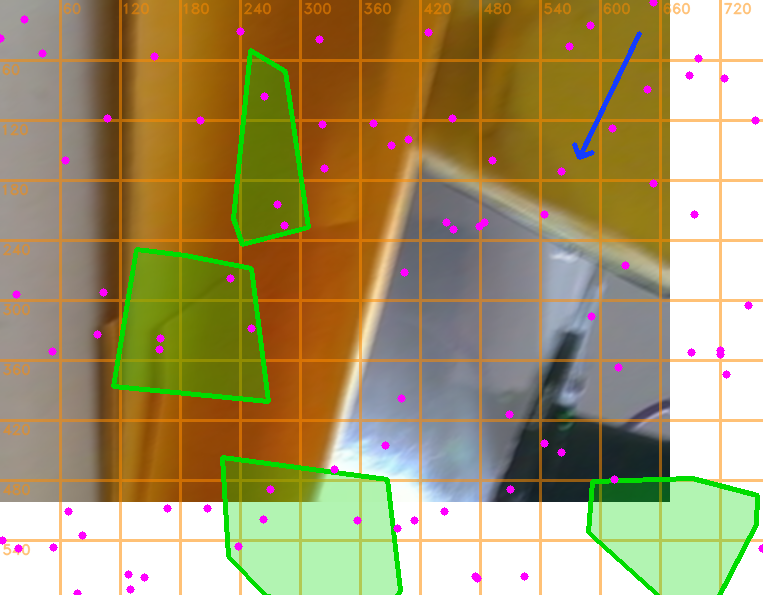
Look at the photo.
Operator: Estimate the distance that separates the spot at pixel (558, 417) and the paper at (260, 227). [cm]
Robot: 37.6 cm.
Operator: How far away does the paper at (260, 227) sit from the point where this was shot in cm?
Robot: 7.6 cm.
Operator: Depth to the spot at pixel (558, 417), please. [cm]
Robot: 42.1 cm.
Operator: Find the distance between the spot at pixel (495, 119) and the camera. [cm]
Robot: 6.5 cm.
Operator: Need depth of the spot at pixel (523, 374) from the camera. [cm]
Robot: 34.4 cm.
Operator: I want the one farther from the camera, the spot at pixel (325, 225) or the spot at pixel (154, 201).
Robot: The spot at pixel (325, 225).
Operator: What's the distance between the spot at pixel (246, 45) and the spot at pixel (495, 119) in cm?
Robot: 2.1 cm.
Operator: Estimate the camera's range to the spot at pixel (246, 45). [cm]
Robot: 6.8 cm.
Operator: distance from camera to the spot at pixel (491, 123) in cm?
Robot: 6.5 cm.
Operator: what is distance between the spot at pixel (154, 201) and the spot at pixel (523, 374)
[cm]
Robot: 30.1 cm.
